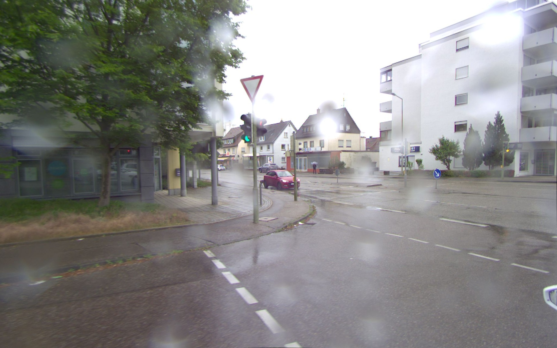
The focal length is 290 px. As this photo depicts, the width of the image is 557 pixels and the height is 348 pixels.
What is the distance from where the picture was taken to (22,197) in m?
8.68

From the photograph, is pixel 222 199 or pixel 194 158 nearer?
pixel 222 199

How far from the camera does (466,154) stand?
88.0ft

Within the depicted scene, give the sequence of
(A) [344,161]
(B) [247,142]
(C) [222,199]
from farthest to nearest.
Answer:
(A) [344,161], (C) [222,199], (B) [247,142]

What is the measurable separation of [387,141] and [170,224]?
39242 millimetres

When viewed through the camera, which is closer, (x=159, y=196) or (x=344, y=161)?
(x=159, y=196)

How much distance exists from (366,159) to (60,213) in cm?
4453

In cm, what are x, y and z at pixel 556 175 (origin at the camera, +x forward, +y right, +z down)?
(2554, 2468, -10)

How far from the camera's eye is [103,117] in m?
7.31

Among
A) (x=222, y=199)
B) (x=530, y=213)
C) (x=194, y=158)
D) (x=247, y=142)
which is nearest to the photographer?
(x=247, y=142)

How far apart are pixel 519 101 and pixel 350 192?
21806 millimetres

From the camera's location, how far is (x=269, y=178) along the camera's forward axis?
78.4 ft

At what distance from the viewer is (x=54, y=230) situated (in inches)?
221

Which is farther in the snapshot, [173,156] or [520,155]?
[520,155]

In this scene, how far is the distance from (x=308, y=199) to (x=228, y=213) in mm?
5731

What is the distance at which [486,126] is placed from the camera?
26.8 metres

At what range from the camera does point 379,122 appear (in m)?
42.5

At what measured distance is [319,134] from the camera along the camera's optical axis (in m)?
49.7

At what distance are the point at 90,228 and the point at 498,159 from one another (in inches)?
1226

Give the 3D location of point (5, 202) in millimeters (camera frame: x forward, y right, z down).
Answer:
(7949, -7660, 713)

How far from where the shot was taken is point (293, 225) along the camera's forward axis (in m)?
8.87

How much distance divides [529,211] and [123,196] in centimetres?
1485

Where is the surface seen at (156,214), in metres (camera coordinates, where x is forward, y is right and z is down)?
(7.93, -3.45, 1.02)
